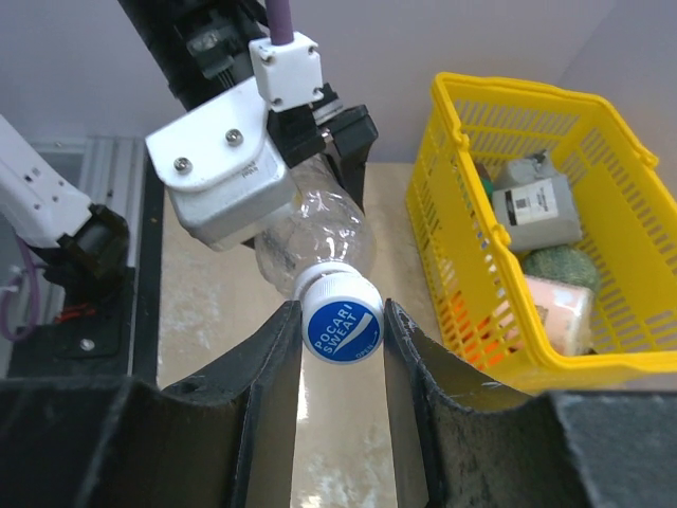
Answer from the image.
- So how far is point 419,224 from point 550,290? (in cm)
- Roughly 23.7 centimeters.
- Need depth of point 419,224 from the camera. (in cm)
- 70.5 centimeters, roughly.
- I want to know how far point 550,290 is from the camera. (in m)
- 0.548 meters.
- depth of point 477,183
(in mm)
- Its depth is about 495 millimeters.
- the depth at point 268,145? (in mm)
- The depth is 144 millimeters.
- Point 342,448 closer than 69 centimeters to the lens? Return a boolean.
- True
